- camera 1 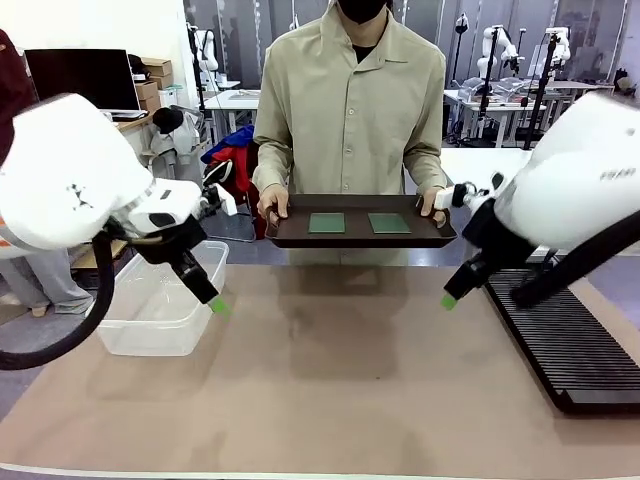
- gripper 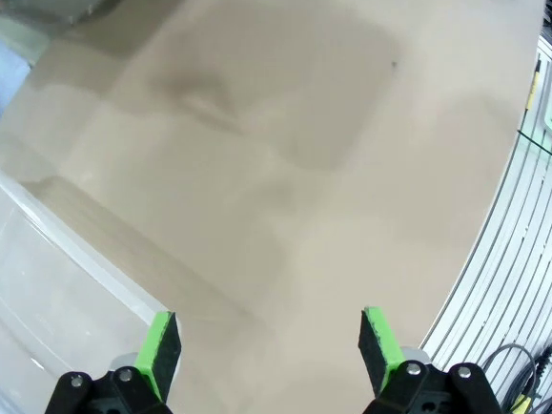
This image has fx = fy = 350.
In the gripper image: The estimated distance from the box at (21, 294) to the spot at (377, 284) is 41 cm.
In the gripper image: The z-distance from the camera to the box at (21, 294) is 32 cm.
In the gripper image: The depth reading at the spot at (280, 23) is 37 cm.
